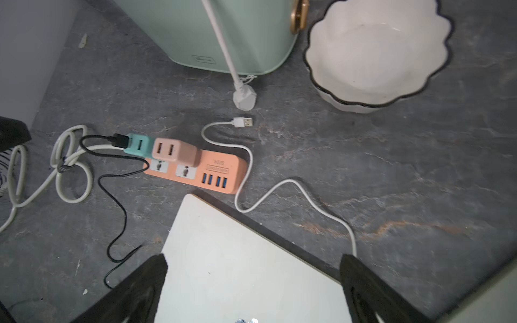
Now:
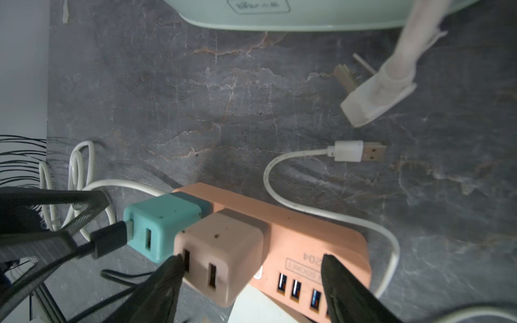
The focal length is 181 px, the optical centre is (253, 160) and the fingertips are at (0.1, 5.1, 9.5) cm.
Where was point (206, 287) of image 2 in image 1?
[165, 154]
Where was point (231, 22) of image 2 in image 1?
[194, 64]
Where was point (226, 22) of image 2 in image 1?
[191, 64]
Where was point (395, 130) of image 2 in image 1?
[258, 114]
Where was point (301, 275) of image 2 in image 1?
[213, 171]
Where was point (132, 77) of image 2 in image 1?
[129, 85]
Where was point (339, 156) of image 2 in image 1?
[235, 124]
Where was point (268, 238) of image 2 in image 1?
[199, 155]
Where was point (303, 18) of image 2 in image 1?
[222, 67]
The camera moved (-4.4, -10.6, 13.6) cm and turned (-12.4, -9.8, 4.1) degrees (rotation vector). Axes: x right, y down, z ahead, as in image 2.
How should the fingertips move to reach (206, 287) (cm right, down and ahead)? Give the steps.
In image 1: (165, 154)
Lens distortion: small
Corrected for the turn = (165, 154) rotated by (12.4, 9.8, -4.1) degrees = (197, 121)
Shift in y = 121 - 287 = -166 px
Pixels from centre = 121 - 160 = -39 px
Depth = (focal length × move down - pixels from centre × move ahead) / shift = (181 × (-10.6) - (-39) × 13.6) / (-166) = (-1918.6 - (-530.4)) / (-166) = -1388.2 / (-166) = 8.4 cm
Right of the camera ≈ -2.2 cm
Down from the camera ≈ 5.5 cm
From the fingertips = (right, down, depth) - fingertips = (-2.2, 5.5, 8.4) - (0.1, 5.1, 9.5) = (-2.3, 0.4, -1.1) cm
If I closed now, would that point be between the fingertips? maybe
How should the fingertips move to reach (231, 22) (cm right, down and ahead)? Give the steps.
In image 1: (194, 64)
Lens distortion: small
Corrected for the turn = (194, 64) rotated by (12.4, 9.8, -4.1) degrees = (212, 17)
Shift in x = 212 - 231 = -19 px
Pixels from centre = 212 - 253 = -41 px
Depth = (focal length × move right - pixels from centre × move ahead) / shift = (181 × (-4.4) - (-41) × 13.6) / (-19) = (-796.4 - (-557.6)) / (-19) = -238.8 / (-19) = 12.6 cm
Right of the camera ≈ -1.5 cm
Down from the camera ≈ -9.0 cm
From the fingertips = (right, down, depth) - fingertips = (-1.5, -9.0, 12.6) - (0.1, 5.1, 9.5) = (-1.6, -14.1, 3.1) cm
If I closed now, would that point be between the fingertips? no
